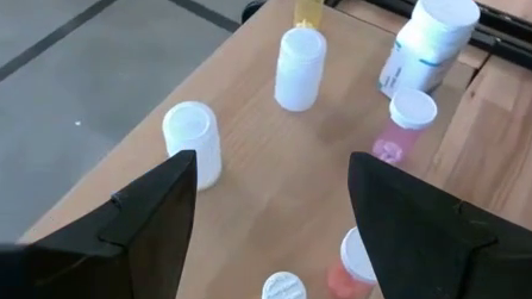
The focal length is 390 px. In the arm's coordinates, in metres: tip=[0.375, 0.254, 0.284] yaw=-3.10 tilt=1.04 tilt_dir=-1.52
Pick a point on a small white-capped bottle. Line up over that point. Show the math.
Small white-capped bottle: at (283, 291)
Where the gripper would land: (268, 296)
Error right in the picture ≈ 0.004 m
Error up in the picture ≈ -0.013 m
Picture right, in the arm's axes = (cos(yaw), sin(yaw)) = (cos(-3.10), sin(-3.10)) = (-0.999, -0.042)
Picture up, in the arm's axes = (-sin(yaw), cos(yaw)) = (0.042, -0.999)
Move = error right × picture right + error up × picture up = 0.004 × (-0.999, -0.042) + (-0.013) × (0.042, -0.999) = (-0.005, 0.013) m
Goal = tip + move = (0.375, 0.254) + (-0.005, 0.013) = (0.370, 0.267) m
Distance to move = √((-0.005)² + 0.013²) = 0.014 m
Lined up before the move (within 0.02 m)? 0.014 < 0.02, so yes
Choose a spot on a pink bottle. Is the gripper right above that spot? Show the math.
Pink bottle: at (413, 110)
Where the gripper would land: (268, 296)
Error right in the picture ≈ 0.089 m
Error up in the picture ≈ 0.088 m
Picture right, in the arm's axes = (cos(yaw), sin(yaw)) = (cos(-3.10), sin(-3.10)) = (-0.999, -0.042)
Picture up, in the arm's axes = (-sin(yaw), cos(yaw)) = (0.042, -0.999)
Move = error right × picture right + error up × picture up = 0.089 × (-0.999, -0.042) + 0.088 × (0.042, -0.999) = (-0.085, -0.092) m
Goal = tip + move = (0.375, 0.254) + (-0.085, -0.092) = (0.290, 0.162) m
Distance to move = √((-0.085)² + (-0.092)²) = 0.125 m
Lined up (within 0.02 m)? 0.125 ≥ 0.02, so no
